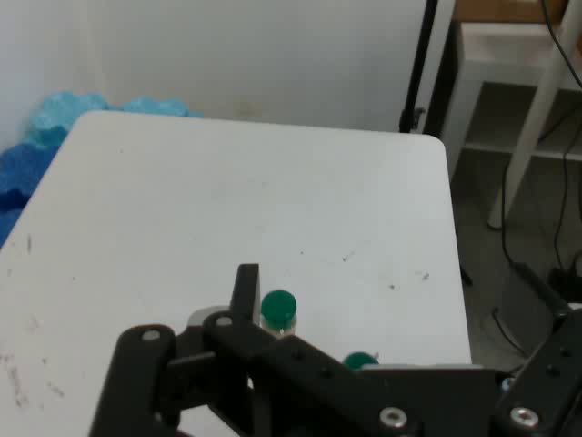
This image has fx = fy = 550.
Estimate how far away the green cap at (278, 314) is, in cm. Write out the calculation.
Physical size ≈ 3.8 cm
Edge pixels: (278, 290), (278, 329)
Apparent size = 329 − 290 = 39 px
Depth = focal length × physical size ÷ apparent size = 550 × 3.8 ÷ 39 = 53.6 cm
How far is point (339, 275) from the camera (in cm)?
70.0
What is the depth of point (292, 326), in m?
0.56
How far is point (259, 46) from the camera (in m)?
1.21
